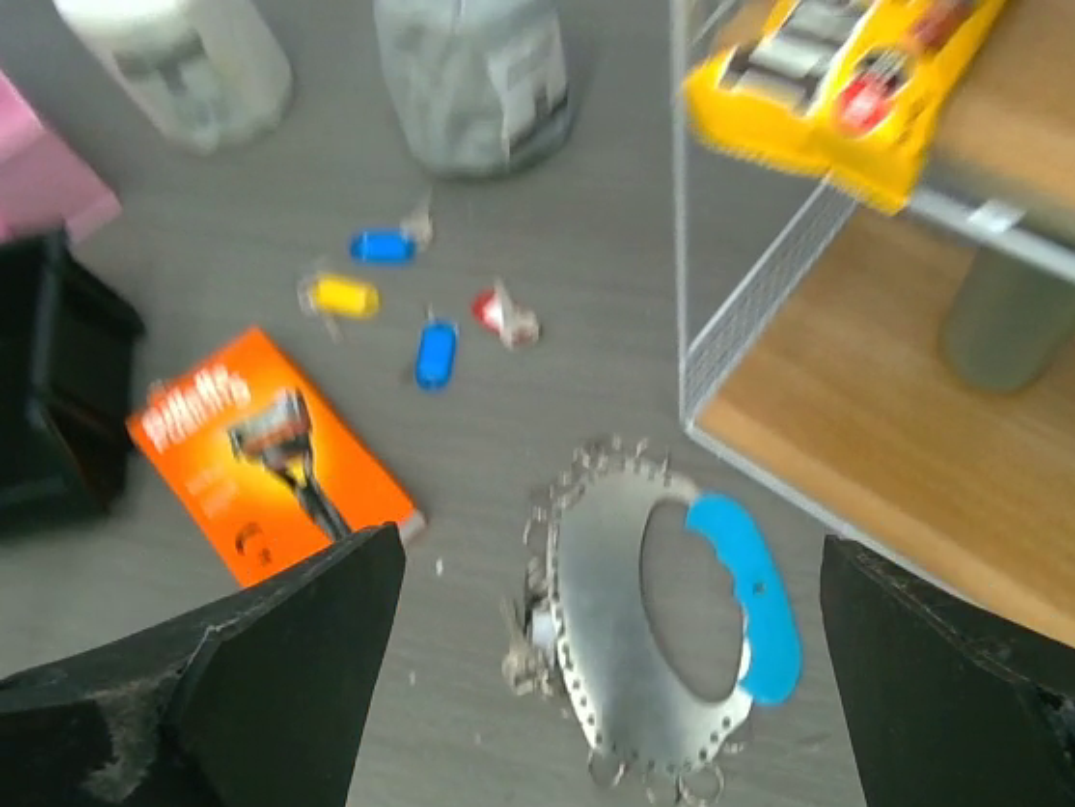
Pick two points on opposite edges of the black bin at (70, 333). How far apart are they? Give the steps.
Actual size ≈ 15.7 cm
Opposite edges: (72, 257), (72, 518)
Size in pixels = 518 - 257 = 261 px
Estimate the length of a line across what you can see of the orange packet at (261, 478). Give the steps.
Actual size ≈ 9.8 cm
Opposite edges: (199, 525), (340, 420)
Size in pixels = sqrt((340 - 199)^2 + (525 - 420)^2) = 176 px
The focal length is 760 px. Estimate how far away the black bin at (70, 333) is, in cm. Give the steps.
Distance = focal length * actual size / size in pixels = 760 * 15.7 / 261 = 45.7 cm
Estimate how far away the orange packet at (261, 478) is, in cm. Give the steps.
Distance = focal length * actual size / size in pixels = 760 * 9.8 / 176 = 42.3 cm
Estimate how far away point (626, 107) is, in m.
0.548
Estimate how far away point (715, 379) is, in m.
0.436
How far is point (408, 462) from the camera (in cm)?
45.6
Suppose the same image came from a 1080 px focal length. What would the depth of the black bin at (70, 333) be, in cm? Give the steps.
Distance = focal length * actual size / size in pixels = 1080 * 15.7 / 261 = 65.0 cm
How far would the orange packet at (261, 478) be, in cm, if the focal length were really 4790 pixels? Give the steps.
Distance = focal length * actual size / size in pixels = 4790 * 9.8 / 176 = 266.7 cm
